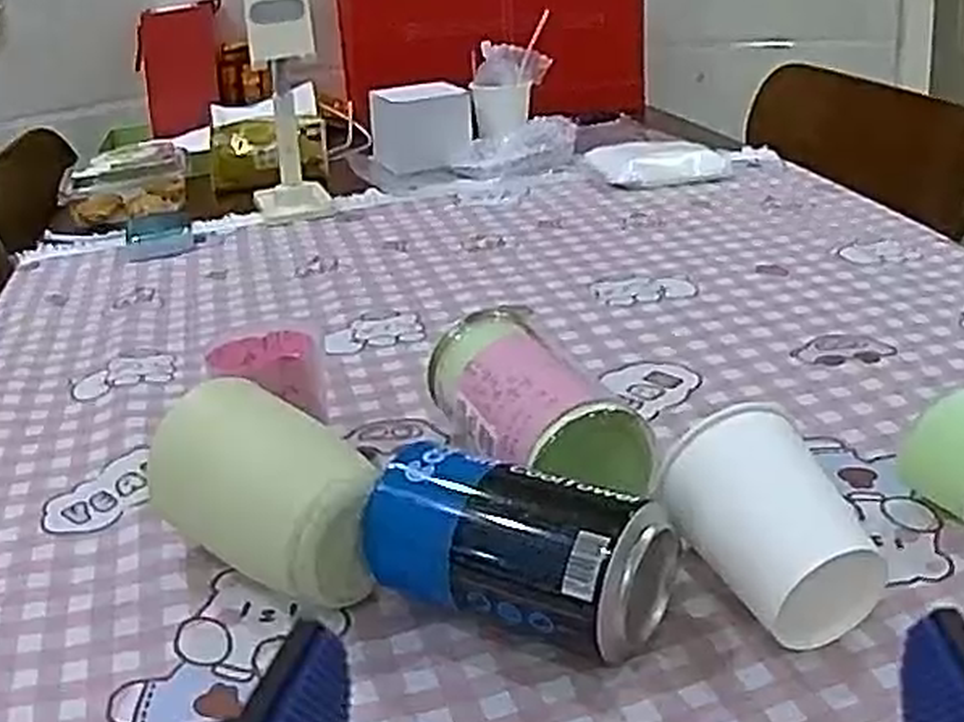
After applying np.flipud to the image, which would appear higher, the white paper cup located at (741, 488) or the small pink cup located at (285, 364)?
The white paper cup.

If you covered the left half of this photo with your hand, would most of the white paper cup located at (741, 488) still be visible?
Yes.

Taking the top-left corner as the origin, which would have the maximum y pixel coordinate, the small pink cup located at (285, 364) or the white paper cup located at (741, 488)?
The white paper cup.

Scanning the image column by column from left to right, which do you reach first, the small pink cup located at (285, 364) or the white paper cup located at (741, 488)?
The small pink cup.

